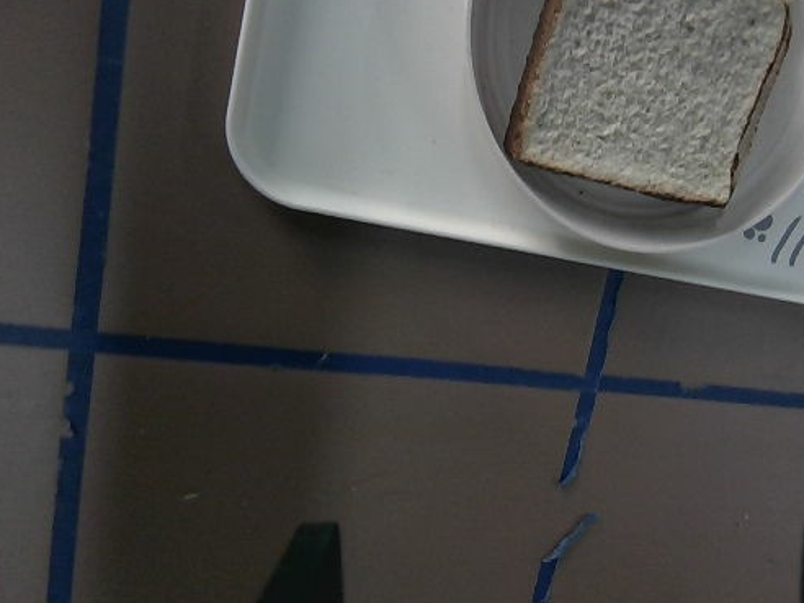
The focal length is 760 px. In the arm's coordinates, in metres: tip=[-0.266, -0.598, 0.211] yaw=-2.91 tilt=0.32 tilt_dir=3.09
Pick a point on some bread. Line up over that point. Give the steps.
Bread: at (662, 35)
Spot straight below the gripper: (399, 309)
Error right in the picture ≈ 0.110 m
Error up in the picture ≈ 0.121 m
Picture right, in the arm's axes = (cos(yaw), sin(yaw)) = (cos(-2.91), sin(-2.91)) = (-0.973, -0.230)
Picture up, in the arm's axes = (-sin(yaw), cos(yaw)) = (0.230, -0.973)
Move = error right × picture right + error up × picture up = 0.110 × (-0.973, -0.230) + 0.121 × (0.230, -0.973) = (-0.079, -0.143) m
Goal = tip + move = (-0.266, -0.598) + (-0.079, -0.143) = (-0.345, -0.741) m
Length of the move = √((-0.079)² + (-0.143)²) = 0.163 m
Lined up already (within 0.02 m)? 0.163 ≥ 0.02, so no
